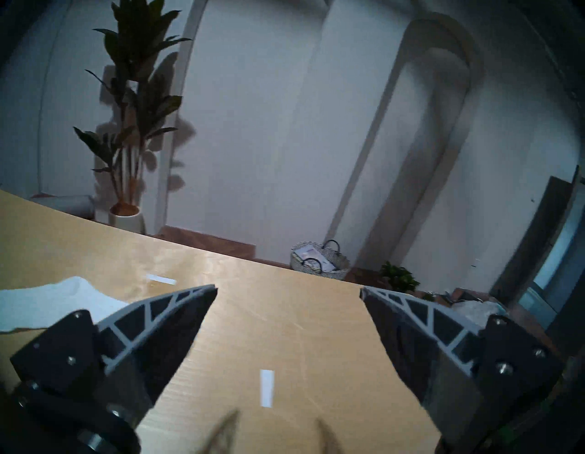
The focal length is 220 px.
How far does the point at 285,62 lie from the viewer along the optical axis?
4.620 ft

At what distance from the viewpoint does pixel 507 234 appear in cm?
228.6

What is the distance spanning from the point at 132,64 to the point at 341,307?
154.3 centimetres

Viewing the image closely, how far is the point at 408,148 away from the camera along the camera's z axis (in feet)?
5.71

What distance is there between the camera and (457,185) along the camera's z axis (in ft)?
5.57

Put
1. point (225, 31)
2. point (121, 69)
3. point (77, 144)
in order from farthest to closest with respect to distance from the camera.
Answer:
1. point (77, 144)
2. point (225, 31)
3. point (121, 69)

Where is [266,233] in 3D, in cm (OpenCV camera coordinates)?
(-17.8, 5.4, 177.2)

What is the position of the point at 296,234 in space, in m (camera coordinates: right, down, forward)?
(0.060, 0.069, 1.795)

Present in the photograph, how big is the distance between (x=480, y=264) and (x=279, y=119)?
112.53 inches

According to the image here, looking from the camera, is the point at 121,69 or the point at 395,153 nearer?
the point at 121,69

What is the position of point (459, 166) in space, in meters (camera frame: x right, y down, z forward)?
(1.383, -0.485, 1.634)

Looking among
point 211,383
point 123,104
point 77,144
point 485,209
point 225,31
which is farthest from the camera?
point 485,209

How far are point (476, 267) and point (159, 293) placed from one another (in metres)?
3.31

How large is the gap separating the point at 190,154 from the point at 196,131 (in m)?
0.17

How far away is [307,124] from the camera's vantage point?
1426 millimetres

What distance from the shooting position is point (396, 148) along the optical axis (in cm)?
173.4

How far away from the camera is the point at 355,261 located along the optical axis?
2168mm

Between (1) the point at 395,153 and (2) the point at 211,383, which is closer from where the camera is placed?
(2) the point at 211,383

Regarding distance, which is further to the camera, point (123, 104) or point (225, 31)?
point (225, 31)

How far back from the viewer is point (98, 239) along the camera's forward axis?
1.135 ft

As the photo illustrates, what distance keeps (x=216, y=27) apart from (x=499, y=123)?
2.32 meters

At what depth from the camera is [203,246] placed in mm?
1747

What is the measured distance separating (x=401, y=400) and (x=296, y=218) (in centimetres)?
150.2
